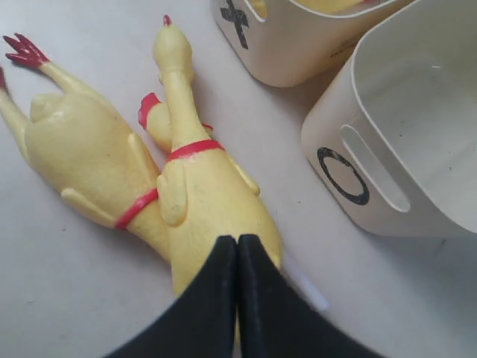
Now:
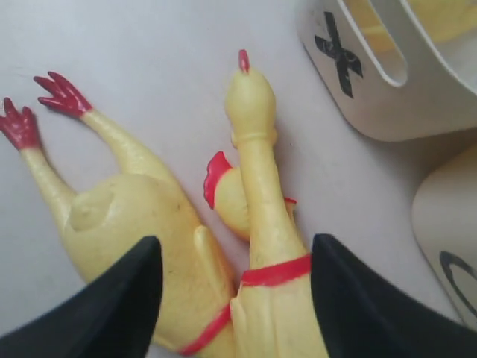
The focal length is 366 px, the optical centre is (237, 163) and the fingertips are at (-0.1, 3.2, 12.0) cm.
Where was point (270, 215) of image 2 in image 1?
[184, 115]
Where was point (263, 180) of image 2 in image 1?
[180, 96]
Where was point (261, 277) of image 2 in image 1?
[177, 154]
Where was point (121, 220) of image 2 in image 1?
[69, 113]
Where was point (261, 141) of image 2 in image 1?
[179, 72]
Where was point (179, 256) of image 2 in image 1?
[115, 146]
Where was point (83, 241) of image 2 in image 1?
[39, 128]
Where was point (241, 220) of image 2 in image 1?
[166, 134]
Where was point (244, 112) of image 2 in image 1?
[165, 51]
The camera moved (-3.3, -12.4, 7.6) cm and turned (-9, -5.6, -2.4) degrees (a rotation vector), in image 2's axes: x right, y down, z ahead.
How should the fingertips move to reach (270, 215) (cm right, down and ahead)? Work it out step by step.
Match in image 1: (184, 115)
Lens distortion: small
With the camera's turn undone = (184, 115) rotated by (9, 5.6, 2.4) degrees = (222, 54)
Parallax in y = 54 − 215 = -161 px
Pixels from centre = 54 − 163 = -109 px
Depth = (focal length × move down − pixels from centre × move ahead) / parallax = (366 × (-12.4) − (-109) × 7.6) / (-161) = (-4538.4 − (-828.4)) / (-161) = -3710 / (-161) = 23.0 cm
Right of the camera = (x − centre x) × depth / focal length = (270 − 237) × 23.0 / 366 = 2.1 cm
Down from the camera = (y − centre y) × depth / focal length = (215 − 163) × 23.0 / 366 = 3.3 cm
Offset = (right, down, depth) − fingertips = (2.1, 3.3, 23.0) − (-0.1, 3.2, 12.0) = (2.2, 0.1, 11.0) cm
Would closing now pinch that exact spot? no
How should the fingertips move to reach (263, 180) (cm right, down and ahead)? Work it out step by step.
Match in image 1: (180, 96)
Lens distortion: small
With the camera's turn undone = (180, 96) rotated by (9, 5.6, 2.4) degrees = (219, 34)
Parallax in y = 34 − 180 = -146 px
Pixels from centre = 34 − 163 = -129 px
Depth = (focal length × move down − pixels from centre × move ahead) / parallax = (366 × (-12.4) − (-129) × 7.6) / (-146) = (-4538.4 − (-980.4)) / (-146) = -3558 / (-146) = 24.4 cm
Right of the camera = (x − centre x) × depth / focal length = (263 − 237) × 24.4 / 366 = 1.7 cm
Down from the camera = (y − centre y) × depth / focal length = (180 − 163) × 24.4 / 366 = 1.1 cm
Offset = (right, down, depth) − fingertips = (1.7, 1.1, 24.4) − (-0.1, 3.2, 12.0) = (1.8, -2.1, 12.4) cm
Would closing now pinch that exact spot? no
